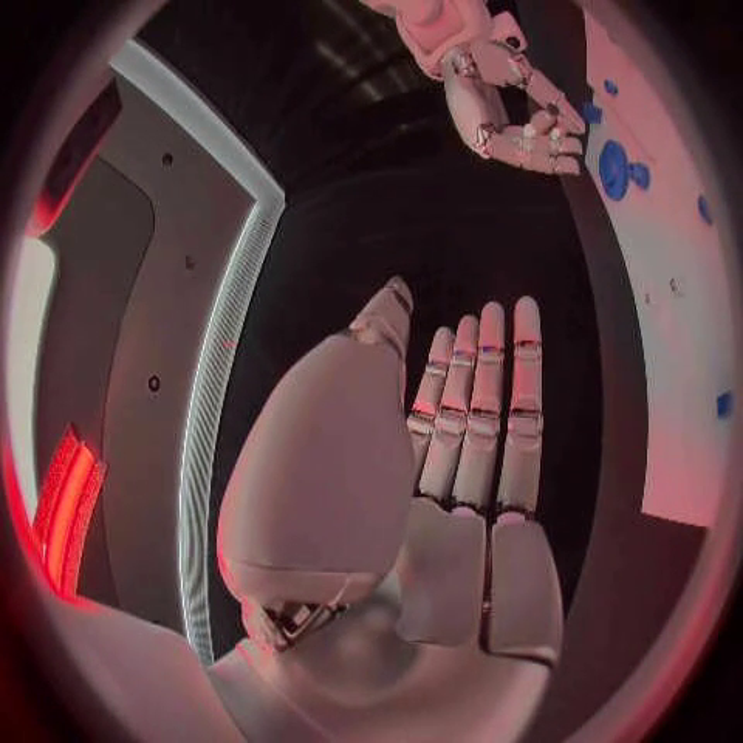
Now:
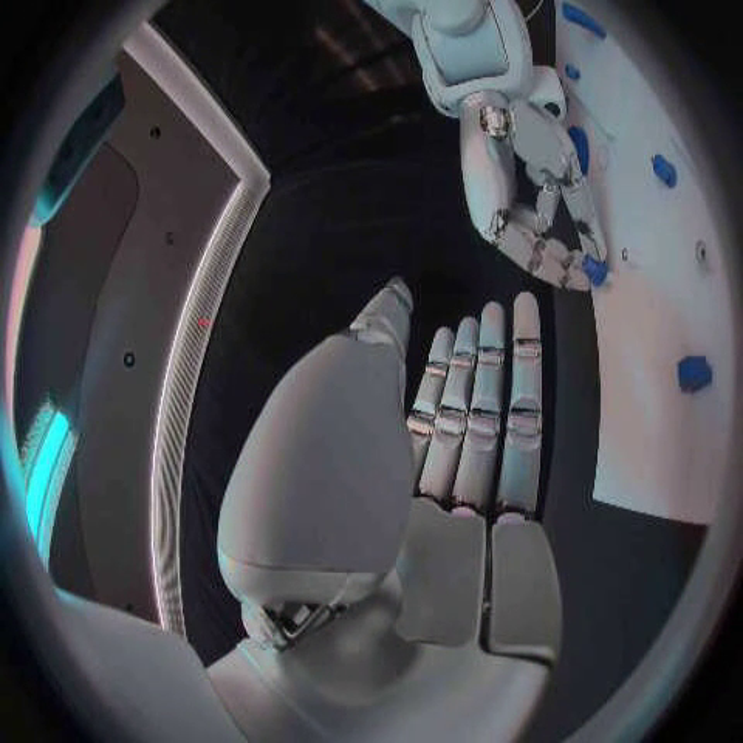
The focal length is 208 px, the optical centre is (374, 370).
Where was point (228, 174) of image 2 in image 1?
[243, 195]
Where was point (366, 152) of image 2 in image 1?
[380, 162]
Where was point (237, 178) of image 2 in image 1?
[253, 199]
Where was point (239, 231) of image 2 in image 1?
[257, 251]
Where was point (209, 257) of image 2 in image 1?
[229, 279]
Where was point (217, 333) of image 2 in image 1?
[241, 354]
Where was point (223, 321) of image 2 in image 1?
[247, 341]
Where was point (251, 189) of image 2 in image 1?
[267, 209]
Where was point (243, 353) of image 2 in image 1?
[269, 373]
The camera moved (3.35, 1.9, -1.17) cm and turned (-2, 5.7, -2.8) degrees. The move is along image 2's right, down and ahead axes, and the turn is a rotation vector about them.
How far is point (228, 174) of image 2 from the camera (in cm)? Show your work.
Same point in image 1: (243, 195)
Lens distortion: too large to triangulate
Estimated depth ≈ 95.8 cm
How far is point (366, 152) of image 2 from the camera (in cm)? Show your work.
Same point in image 1: (380, 162)
Lens distortion: small
Without the rotation = (380, 162) rotated by (2, -5.7, 2.8) degrees = (370, 147)
Parallax in y = 147 − 152 = -5 px, too small to triangulate
Estimated depth ≈ 88.1 cm
